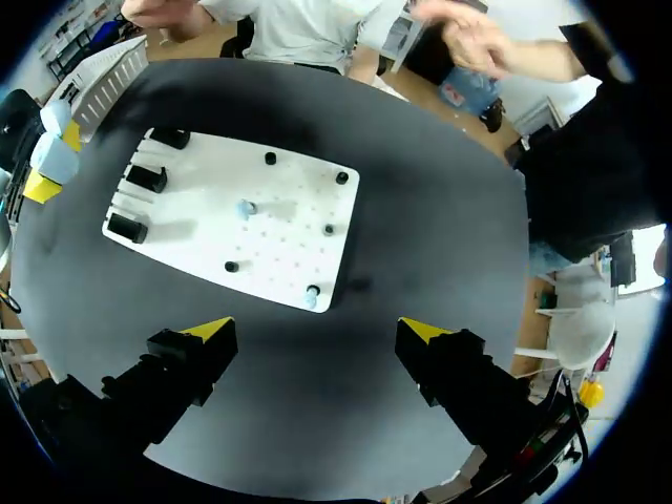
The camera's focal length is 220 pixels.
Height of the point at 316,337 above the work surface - 0.0 centimetres
